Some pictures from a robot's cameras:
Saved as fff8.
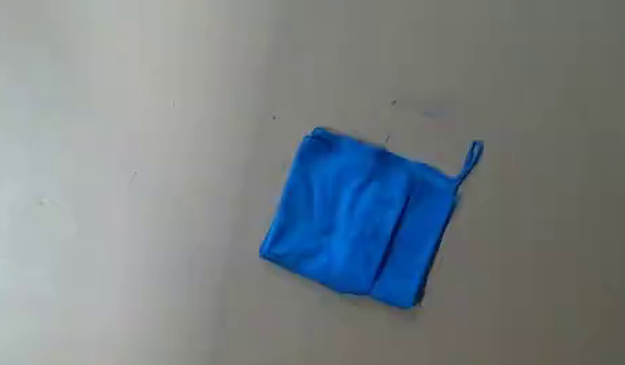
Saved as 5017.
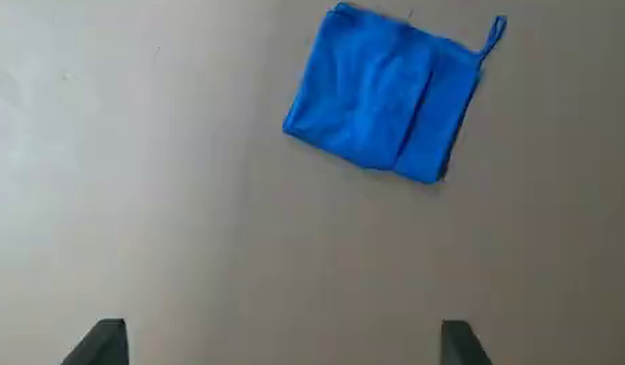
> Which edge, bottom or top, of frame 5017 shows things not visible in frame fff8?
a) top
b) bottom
b
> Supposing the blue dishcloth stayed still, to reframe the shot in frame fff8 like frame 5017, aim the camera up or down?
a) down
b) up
a
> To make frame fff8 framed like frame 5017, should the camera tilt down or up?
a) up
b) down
b
